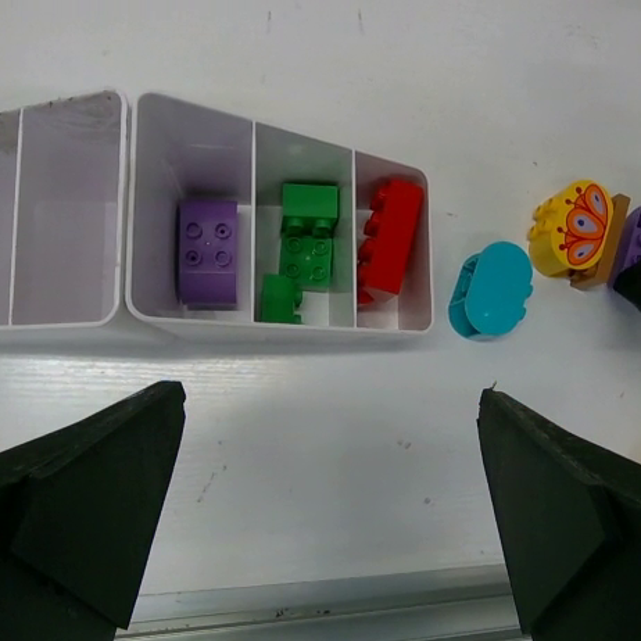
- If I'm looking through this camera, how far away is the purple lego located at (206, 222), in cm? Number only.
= 30.9
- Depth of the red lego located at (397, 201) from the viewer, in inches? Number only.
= 11.9
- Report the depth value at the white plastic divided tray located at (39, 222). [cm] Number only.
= 24.2
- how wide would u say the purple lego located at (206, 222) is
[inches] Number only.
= 1.2
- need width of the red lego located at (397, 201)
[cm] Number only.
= 2.6
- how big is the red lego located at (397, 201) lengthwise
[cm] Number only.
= 7.0
